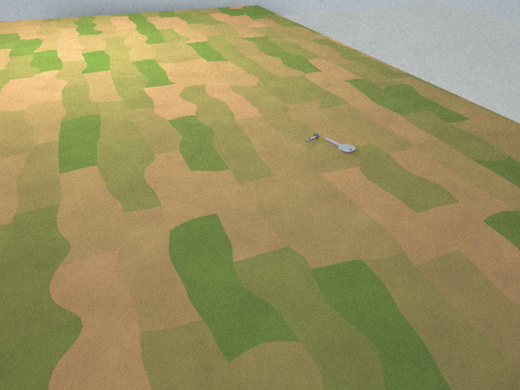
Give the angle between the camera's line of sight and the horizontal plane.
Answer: about 34 deg
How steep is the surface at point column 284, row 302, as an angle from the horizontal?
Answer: about 0 deg
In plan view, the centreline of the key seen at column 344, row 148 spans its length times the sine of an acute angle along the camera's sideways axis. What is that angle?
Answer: about 39 deg
